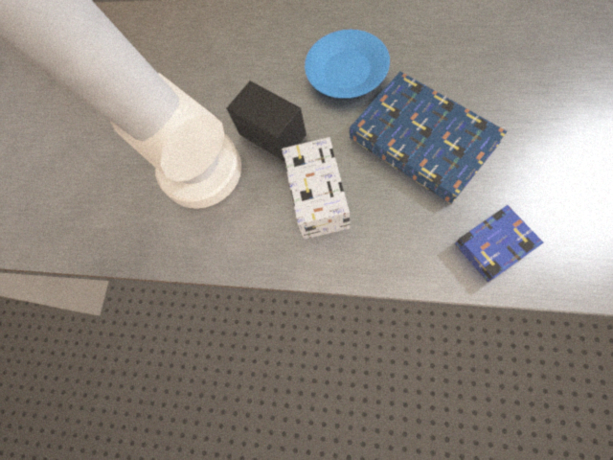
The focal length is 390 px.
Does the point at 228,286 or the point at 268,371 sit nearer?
the point at 228,286

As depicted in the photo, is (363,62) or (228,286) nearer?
(228,286)

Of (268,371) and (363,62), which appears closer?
(363,62)

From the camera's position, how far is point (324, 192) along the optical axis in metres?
0.552

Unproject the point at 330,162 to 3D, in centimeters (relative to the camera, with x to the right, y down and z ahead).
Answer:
(3.5, -9.7, 56.6)

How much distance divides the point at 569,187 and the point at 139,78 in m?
0.596

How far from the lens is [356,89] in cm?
67.0

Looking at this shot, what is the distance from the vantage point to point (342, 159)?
0.641 m

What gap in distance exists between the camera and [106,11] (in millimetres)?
820

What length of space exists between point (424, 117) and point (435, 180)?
0.109 meters

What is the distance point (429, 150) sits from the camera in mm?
594

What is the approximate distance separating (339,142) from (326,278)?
0.229 m

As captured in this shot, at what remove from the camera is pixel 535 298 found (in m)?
0.536

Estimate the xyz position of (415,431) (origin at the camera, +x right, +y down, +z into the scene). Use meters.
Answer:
(0.311, 0.577, 1.128)

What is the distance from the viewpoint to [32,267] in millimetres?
643

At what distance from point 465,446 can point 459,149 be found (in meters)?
0.913

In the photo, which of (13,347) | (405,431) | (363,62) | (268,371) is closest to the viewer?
(363,62)

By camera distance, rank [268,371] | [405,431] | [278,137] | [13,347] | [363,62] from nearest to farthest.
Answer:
1. [278,137]
2. [363,62]
3. [405,431]
4. [268,371]
5. [13,347]

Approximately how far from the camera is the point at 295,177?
22.22 inches

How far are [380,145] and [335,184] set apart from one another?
113mm

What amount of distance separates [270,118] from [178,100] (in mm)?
143

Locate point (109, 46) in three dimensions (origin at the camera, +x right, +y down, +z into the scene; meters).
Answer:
(-0.186, -0.174, 0.373)

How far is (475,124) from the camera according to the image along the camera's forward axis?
600 millimetres
